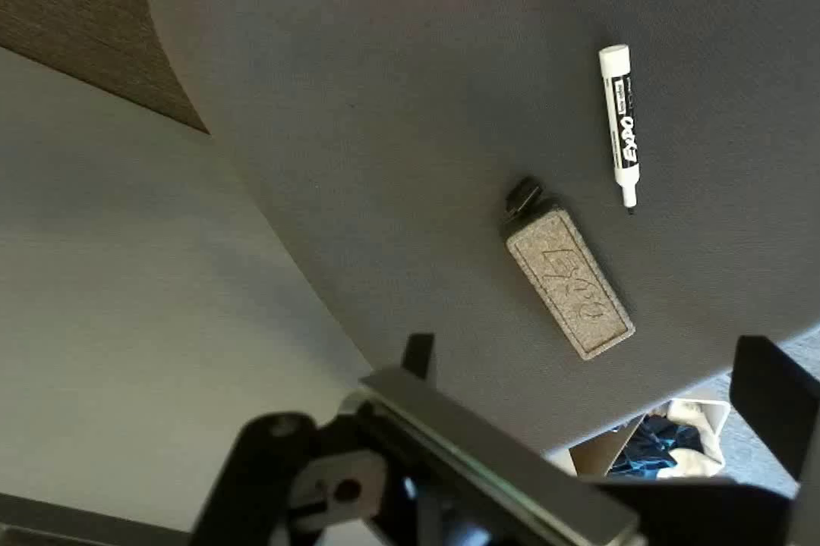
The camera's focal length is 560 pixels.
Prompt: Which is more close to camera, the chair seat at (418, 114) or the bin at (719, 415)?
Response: chair seat

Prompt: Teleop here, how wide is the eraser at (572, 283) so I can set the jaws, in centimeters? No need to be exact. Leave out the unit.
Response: 5

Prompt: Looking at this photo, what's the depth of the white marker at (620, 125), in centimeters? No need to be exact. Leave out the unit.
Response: 37

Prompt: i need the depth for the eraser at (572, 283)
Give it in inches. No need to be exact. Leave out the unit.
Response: 16

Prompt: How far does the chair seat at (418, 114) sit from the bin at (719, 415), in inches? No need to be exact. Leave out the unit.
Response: 42

